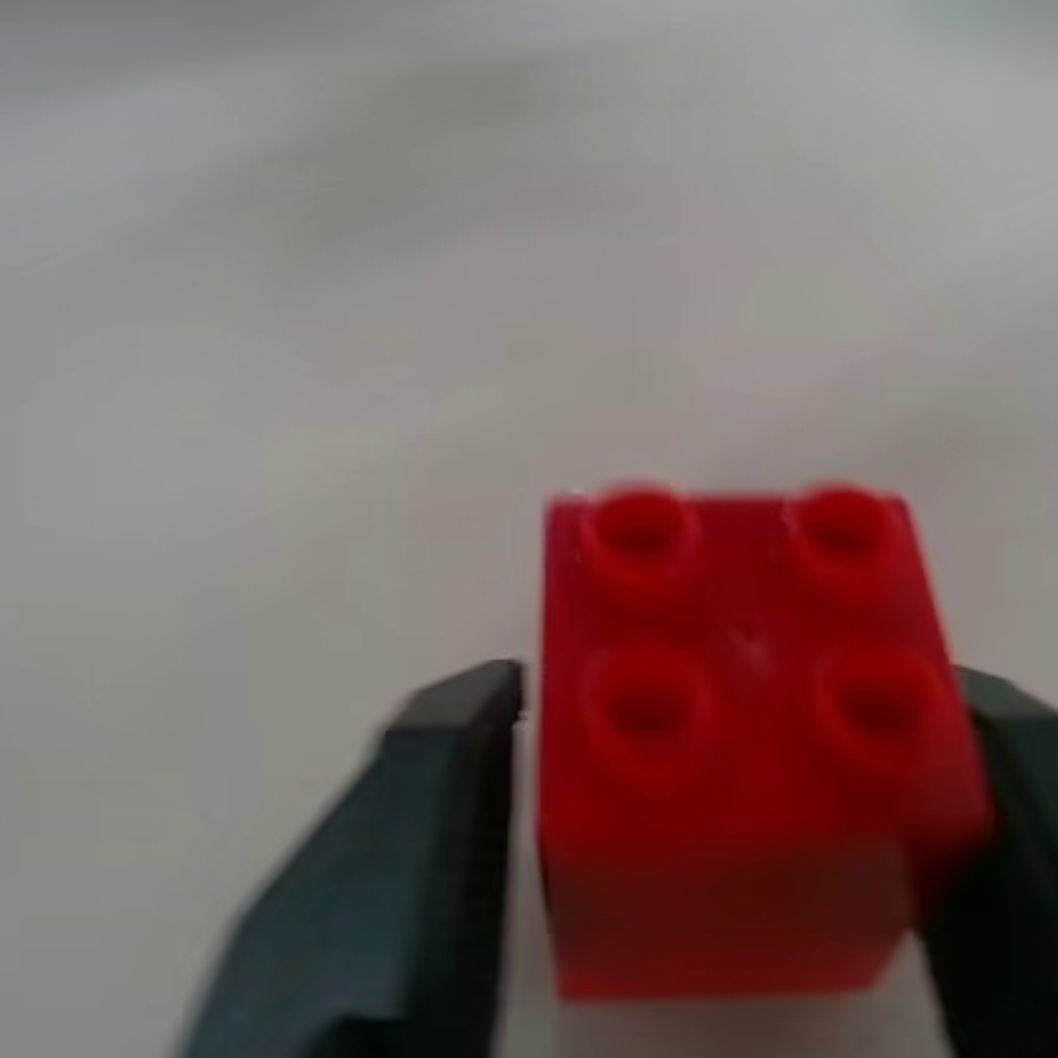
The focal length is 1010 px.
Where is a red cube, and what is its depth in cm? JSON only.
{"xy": [762, 785], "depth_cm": 6.8}
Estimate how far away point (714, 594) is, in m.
0.08
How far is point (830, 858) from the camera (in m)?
0.07
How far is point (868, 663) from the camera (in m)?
0.07
